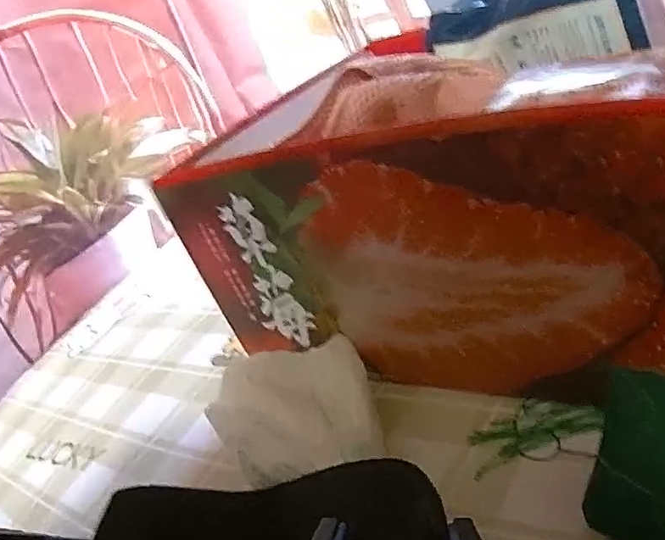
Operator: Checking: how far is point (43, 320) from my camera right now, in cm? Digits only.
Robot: 59.0
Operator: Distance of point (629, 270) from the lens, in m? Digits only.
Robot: 0.192
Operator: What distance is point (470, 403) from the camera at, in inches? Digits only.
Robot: 10.8
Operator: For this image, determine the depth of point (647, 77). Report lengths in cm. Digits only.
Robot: 23.6
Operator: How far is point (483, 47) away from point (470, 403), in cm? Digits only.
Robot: 21.5
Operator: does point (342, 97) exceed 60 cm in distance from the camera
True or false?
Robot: false
